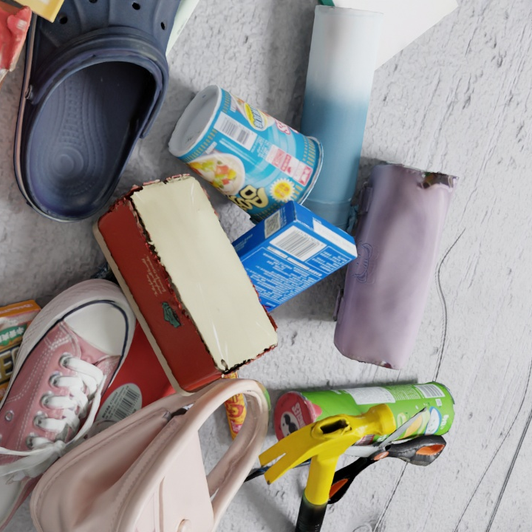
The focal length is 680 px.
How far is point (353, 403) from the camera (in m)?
0.772
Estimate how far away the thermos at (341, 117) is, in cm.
65.6
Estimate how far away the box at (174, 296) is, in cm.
56.2
